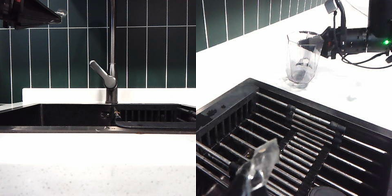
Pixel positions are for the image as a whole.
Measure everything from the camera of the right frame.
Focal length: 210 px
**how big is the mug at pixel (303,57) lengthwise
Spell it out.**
twelve centimetres

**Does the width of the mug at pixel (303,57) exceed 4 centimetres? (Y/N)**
Y

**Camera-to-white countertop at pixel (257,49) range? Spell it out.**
seventy-four centimetres

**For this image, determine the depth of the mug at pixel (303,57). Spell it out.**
forty-seven centimetres

